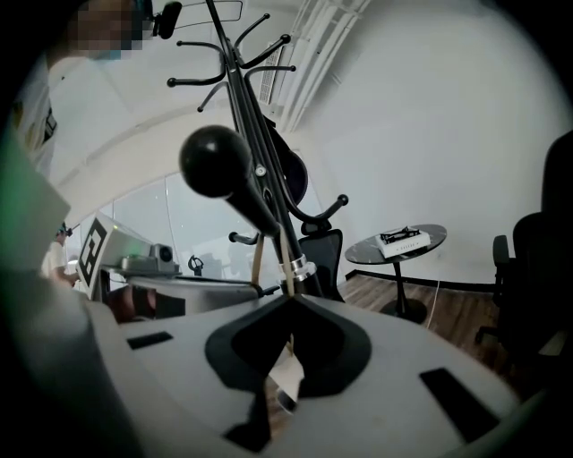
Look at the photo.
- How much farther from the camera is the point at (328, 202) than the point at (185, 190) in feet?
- ~1.8 ft
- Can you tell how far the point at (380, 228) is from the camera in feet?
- ~4.8 ft
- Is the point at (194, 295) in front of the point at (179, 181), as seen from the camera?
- Yes
